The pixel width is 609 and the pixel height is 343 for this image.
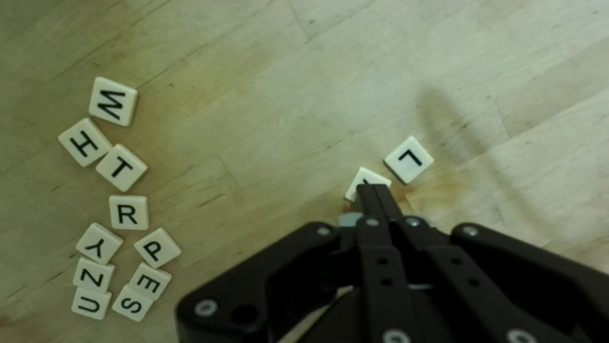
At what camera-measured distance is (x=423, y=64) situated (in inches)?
6.61

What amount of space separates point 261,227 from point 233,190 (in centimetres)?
2.6

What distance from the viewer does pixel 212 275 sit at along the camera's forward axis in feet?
0.67

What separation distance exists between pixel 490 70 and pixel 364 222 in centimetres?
10.5

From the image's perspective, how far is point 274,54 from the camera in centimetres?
16.5

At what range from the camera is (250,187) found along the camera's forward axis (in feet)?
0.61

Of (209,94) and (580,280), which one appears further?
(209,94)

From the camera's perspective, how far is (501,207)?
0.631ft

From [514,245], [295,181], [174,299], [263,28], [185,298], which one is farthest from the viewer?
[174,299]

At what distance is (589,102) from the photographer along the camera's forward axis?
17.5 centimetres

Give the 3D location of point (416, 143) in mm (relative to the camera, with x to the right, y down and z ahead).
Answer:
(56, -15, 178)

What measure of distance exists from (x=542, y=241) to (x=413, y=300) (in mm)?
153

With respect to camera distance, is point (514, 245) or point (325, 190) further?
point (325, 190)

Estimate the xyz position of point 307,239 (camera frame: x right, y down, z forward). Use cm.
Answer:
(0.0, 2.2, 11.4)

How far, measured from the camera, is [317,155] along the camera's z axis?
0.595 ft

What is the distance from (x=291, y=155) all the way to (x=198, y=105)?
0.05 metres

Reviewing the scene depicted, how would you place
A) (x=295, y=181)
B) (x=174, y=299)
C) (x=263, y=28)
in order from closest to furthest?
(x=263, y=28) < (x=295, y=181) < (x=174, y=299)

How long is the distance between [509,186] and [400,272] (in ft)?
0.42

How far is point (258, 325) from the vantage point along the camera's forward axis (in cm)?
8.6

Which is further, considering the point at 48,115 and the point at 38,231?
the point at 38,231

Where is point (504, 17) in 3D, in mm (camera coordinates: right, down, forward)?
(91, -72, 162)

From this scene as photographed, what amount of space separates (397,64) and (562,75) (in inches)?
3.21

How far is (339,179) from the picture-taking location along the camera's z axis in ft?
0.61
